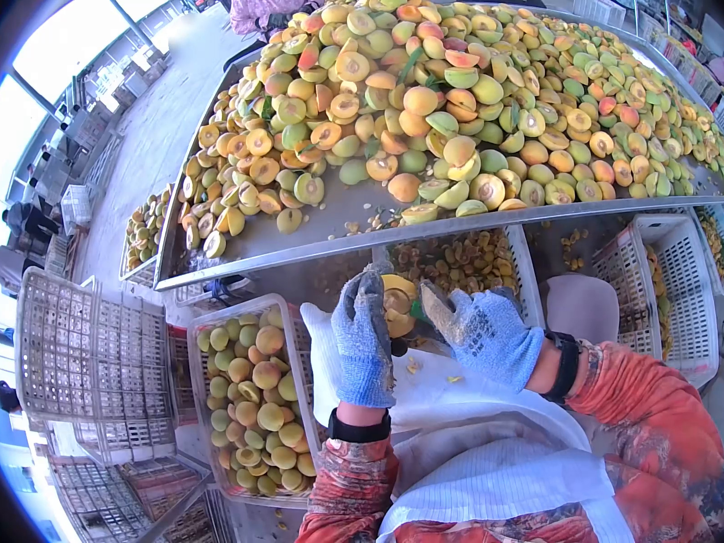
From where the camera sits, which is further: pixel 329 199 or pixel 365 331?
pixel 329 199

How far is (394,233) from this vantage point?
0.44 m

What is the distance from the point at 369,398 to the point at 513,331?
151 mm

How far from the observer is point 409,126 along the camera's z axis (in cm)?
46.7

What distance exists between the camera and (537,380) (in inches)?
8.25

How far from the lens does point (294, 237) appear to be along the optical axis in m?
0.55

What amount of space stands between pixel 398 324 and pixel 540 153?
18.83 inches

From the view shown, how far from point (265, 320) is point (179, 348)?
36.3 cm

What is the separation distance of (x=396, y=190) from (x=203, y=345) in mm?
666

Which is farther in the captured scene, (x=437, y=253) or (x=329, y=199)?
(x=437, y=253)

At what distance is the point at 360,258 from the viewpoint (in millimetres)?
926

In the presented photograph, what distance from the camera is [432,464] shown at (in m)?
0.27

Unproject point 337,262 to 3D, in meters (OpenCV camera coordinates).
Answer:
(-0.081, -0.028, 0.913)

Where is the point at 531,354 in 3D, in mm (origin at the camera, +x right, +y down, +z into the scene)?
(155, 76, 213)

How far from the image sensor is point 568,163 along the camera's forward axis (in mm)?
418

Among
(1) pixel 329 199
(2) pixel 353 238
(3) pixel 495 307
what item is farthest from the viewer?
(1) pixel 329 199

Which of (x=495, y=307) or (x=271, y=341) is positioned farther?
(x=271, y=341)

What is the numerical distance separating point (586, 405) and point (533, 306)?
0.37 meters

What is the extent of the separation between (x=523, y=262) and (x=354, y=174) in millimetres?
422

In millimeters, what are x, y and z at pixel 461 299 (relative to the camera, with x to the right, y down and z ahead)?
(98, 28, 261)

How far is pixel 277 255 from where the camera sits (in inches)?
19.29

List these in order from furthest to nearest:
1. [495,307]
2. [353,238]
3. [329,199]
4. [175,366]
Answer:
[175,366] → [329,199] → [353,238] → [495,307]

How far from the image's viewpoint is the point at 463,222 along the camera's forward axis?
1.378ft
